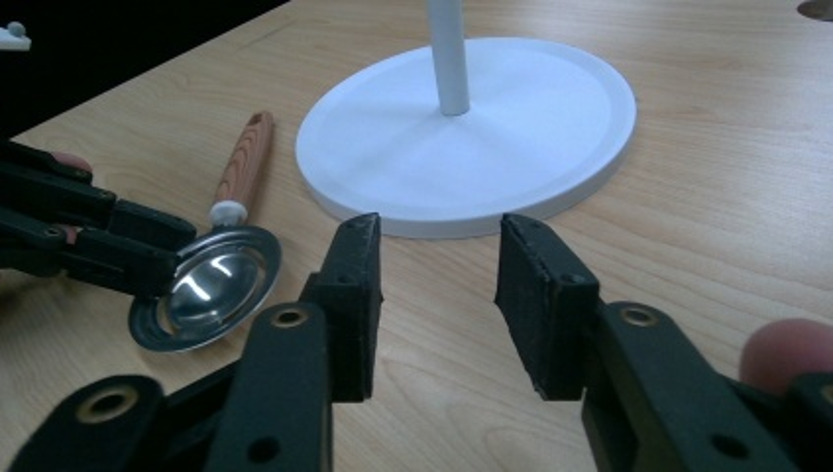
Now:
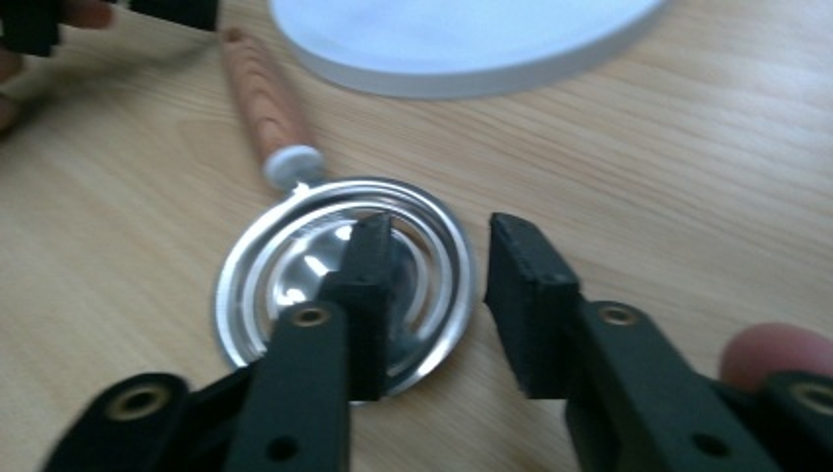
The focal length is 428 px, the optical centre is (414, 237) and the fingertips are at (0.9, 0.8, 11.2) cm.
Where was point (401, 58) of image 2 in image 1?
[396, 204]
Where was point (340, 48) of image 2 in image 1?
[347, 191]
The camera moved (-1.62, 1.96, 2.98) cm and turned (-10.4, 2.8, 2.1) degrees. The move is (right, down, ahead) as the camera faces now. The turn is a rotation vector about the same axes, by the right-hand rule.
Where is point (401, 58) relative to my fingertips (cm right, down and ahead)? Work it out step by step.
In image 1: (396, 204)
Lens distortion: small
With the camera's turn undone = (396, 204) rotated by (10.4, -2.8, -2.1) degrees = (371, 125)
Shift in y = 125 − 58 = 67 px
Pixels from centre = 125 − 237 = -112 px
Depth = (focal length × move down − pixels from centre × move ahead) ÷ shift = (428 × 1.96 − (-112) × 2.98) ÷ 67 = (838.88 − (-333.76)) ÷ 67 = 1172.64 ÷ 67 = 17.5 cm
Right of the camera = (x − centre x) × depth ÷ focal length = (401 − 414) × 17.5 ÷ 428 = -0.5 cm
Down from the camera = (y − centre y) × depth ÷ focal length = (58 − 237) × 17.5 ÷ 428 = -7.3 cm
Offset = (right, down, depth) − fingertips = (-0.5, -7.3, 17.5) − (0.9, 0.8, 11.2) = (-1.4, -8.1, 6.3) cm
Between the fingers? no
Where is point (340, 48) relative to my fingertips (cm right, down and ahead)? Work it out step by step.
In image 1: (347, 191)
Lens distortion: small
With the camera's turn undone = (347, 191) rotated by (10.4, -2.8, -2.1) degrees = (319, 112)
Shift in y = 112 − 48 = 64 px
Pixels from centre = 112 − 237 = -125 px
Depth = (focal length × move down − pixels from centre × move ahead) ÷ shift = (428 × 1.96 − (-125) × 2.98) ÷ 64 = (838.88 − (-372.5)) ÷ 64 = 1211.38 ÷ 64 = 18.9 cm
Right of the camera = (x − centre x) × depth ÷ focal length = (340 − 414) × 18.9 ÷ 428 = -3.3 cm
Down from the camera = (y − centre y) × depth ÷ focal length = (48 − 237) × 18.9 ÷ 428 = -8.3 cm
Offset = (right, down, depth) − fingertips = (-3.3, -8.3, 18.9) − (0.9, 0.8, 11.2) = (-4.2, -9.1, 7.7) cm
Between the fingers? no
